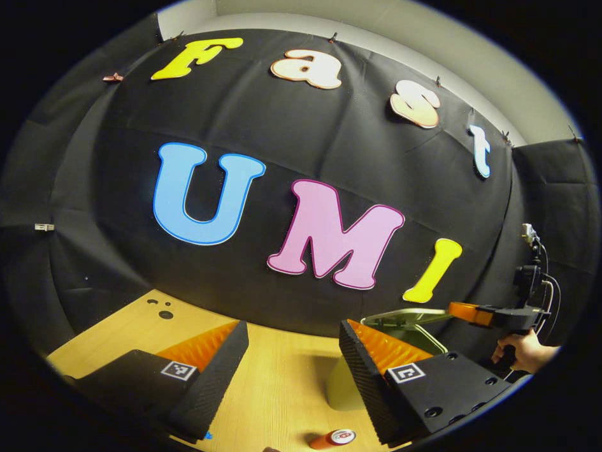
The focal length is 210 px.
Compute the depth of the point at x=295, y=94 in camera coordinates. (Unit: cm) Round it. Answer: The depth is 49 cm.
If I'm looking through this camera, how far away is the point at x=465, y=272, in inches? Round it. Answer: 25 in.
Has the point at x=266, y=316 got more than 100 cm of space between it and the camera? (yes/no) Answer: No
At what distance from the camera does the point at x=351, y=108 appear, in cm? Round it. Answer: Roughly 51 cm.
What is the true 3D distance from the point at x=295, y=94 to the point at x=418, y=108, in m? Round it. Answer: Around 0.43 m, point to point.
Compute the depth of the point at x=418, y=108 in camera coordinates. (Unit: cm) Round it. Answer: About 51 cm from the camera.
